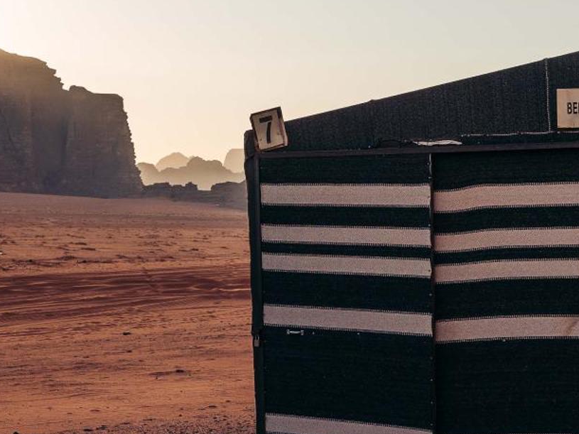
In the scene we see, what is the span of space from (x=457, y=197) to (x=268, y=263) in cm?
126

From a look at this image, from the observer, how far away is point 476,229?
597 centimetres

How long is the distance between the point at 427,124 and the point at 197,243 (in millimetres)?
40938

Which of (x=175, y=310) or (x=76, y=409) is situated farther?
(x=175, y=310)

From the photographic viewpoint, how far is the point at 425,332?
598 cm

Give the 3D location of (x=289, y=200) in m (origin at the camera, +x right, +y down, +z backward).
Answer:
(0.00, -0.10, -6.39)

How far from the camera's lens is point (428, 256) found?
599 centimetres

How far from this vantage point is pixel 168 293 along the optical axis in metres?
22.2

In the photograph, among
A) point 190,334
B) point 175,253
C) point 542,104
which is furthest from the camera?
point 175,253

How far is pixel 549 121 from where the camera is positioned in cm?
587

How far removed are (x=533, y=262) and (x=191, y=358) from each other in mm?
9053

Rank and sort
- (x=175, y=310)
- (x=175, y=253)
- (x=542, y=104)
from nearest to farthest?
1. (x=542, y=104)
2. (x=175, y=310)
3. (x=175, y=253)

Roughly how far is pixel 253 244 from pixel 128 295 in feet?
50.6

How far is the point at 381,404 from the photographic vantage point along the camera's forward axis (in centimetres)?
611

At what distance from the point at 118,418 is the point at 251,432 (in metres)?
1.57

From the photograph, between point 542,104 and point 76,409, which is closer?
point 542,104

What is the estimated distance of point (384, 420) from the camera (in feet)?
20.0

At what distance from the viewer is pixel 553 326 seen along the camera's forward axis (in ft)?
19.0

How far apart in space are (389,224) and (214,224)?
65939 mm

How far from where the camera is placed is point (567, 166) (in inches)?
229

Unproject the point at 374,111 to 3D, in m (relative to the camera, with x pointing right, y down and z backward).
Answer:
(0.52, -0.64, -6.25)

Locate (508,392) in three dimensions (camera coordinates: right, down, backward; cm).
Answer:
(125, 100, -589)

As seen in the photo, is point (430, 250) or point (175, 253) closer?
point (430, 250)
